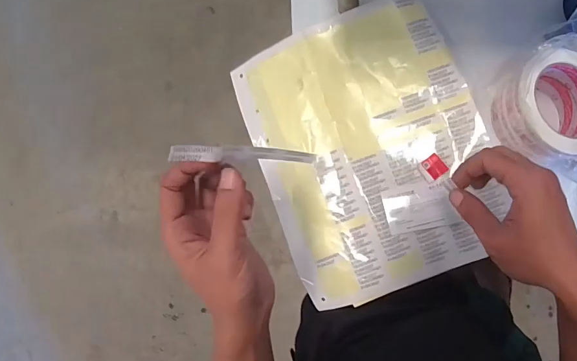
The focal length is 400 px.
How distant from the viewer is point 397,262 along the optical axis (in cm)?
42.6

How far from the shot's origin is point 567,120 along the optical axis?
381 mm

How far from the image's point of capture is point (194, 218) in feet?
0.933

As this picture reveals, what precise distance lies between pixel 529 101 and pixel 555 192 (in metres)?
0.118

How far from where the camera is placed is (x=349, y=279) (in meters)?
0.440

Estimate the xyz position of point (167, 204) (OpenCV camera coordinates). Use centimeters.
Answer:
(-8.6, 1.4, 27.6)

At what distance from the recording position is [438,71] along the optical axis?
0.418 meters

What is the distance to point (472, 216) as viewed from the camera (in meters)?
0.280

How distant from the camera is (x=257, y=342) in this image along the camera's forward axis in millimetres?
301

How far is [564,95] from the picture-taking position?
371 mm

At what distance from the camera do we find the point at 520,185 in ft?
0.811

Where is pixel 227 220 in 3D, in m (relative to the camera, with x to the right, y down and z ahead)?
(-0.040, 0.025, 0.255)

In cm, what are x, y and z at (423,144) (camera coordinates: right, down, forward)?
(14.8, -4.3, 42.4)

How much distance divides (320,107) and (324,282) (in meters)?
0.202
